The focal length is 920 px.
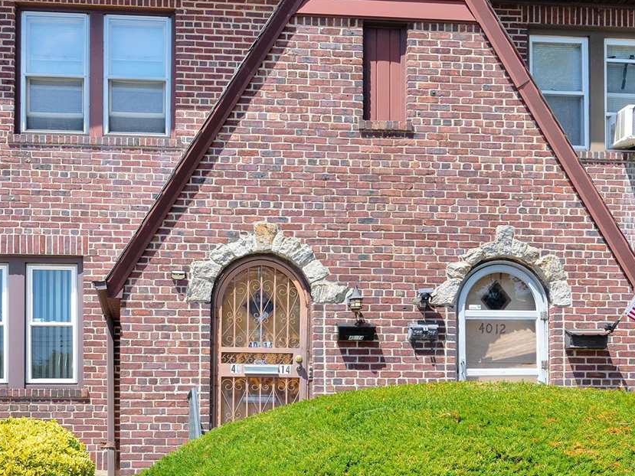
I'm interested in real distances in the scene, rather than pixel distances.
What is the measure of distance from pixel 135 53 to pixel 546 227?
5.74 m

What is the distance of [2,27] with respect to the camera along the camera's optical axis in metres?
11.7

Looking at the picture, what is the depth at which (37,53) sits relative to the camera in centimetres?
1197

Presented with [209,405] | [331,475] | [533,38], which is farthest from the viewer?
[533,38]

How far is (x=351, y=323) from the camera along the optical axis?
1063cm

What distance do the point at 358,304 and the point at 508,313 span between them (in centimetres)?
187

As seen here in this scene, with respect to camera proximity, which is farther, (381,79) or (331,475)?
(381,79)

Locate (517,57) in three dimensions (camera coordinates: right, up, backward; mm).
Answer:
(2343, 2143, -11434)

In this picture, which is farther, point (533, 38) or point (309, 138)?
point (533, 38)

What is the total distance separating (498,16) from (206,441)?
8275 millimetres

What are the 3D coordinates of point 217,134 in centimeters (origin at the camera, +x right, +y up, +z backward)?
(-118, 121, -1073)

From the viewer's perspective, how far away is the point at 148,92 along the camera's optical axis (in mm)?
12270

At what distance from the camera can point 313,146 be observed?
1095 centimetres

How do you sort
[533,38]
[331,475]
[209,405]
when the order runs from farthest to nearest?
[533,38], [209,405], [331,475]

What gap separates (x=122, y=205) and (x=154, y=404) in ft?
9.47

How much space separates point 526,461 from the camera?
5558 millimetres

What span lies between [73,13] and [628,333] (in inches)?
318

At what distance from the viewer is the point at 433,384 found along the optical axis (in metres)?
7.07

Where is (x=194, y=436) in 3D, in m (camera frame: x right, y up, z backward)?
(-1.39, -2.24, -10.14)

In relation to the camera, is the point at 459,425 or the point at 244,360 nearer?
the point at 459,425

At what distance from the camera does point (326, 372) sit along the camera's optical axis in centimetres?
1048

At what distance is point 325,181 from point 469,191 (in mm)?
1721

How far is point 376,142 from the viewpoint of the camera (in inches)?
439
